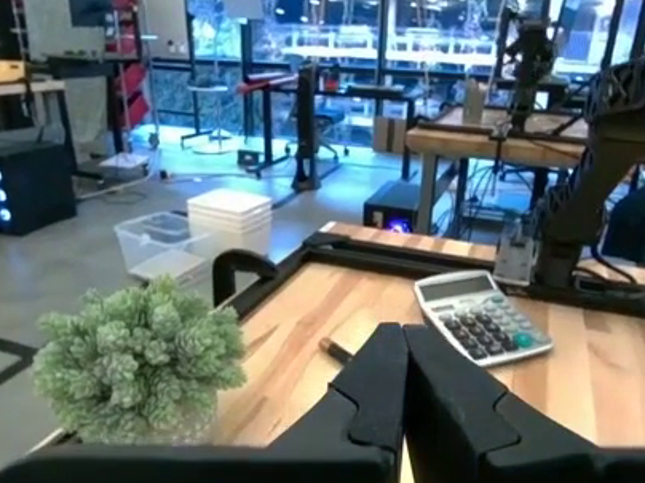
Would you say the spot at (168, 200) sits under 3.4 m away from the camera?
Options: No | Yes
No
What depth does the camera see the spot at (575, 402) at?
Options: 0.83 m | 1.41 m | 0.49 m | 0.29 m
0.49 m
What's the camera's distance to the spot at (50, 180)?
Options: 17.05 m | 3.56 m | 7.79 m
3.56 m
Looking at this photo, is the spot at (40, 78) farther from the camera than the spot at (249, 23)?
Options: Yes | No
No
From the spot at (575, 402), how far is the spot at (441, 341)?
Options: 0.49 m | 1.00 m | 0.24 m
0.49 m
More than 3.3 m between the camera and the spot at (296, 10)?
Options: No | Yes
Yes
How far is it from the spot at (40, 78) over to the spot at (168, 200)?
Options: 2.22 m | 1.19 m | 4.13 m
1.19 m
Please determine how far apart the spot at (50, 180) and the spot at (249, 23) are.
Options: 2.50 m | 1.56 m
2.50 m
